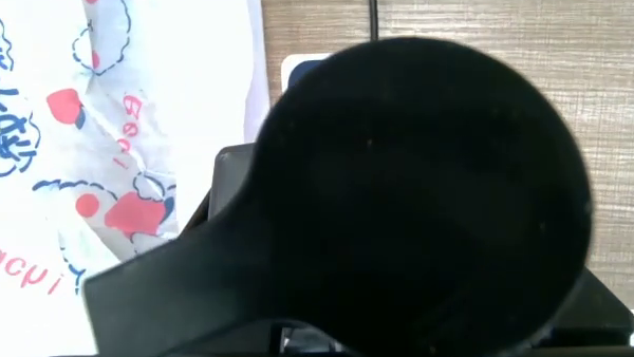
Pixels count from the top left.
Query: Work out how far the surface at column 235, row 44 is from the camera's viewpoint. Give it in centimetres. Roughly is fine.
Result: 23 centimetres
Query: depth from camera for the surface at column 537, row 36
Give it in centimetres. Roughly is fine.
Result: 22 centimetres
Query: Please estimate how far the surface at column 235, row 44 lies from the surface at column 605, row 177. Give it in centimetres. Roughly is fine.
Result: 26 centimetres
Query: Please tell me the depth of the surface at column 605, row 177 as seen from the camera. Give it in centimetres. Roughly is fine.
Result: 22 centimetres
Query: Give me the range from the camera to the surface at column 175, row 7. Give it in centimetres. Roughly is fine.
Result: 23 centimetres
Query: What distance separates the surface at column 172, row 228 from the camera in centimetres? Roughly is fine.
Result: 25 centimetres
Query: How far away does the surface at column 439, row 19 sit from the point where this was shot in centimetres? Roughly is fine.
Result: 22 centimetres
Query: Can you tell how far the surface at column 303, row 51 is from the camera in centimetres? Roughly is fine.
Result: 23 centimetres
